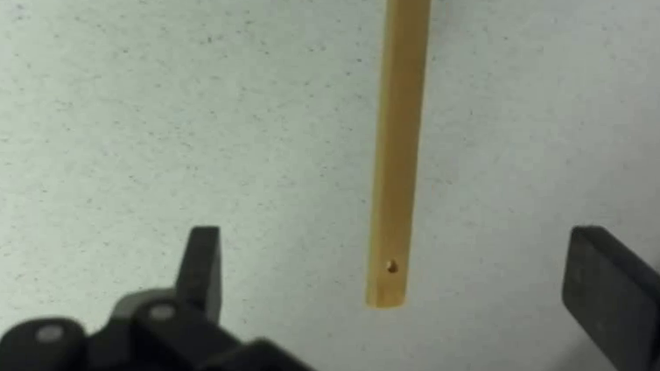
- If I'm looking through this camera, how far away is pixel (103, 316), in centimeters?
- About 44.2 cm.
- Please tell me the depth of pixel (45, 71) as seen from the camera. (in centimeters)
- About 31.9 cm.
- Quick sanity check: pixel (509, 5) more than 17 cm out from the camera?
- Yes.
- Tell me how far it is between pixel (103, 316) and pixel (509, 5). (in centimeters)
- About 33.3 cm.
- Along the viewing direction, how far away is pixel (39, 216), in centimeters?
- About 37.4 cm.
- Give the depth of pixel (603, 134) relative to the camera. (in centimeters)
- About 46.1 cm.
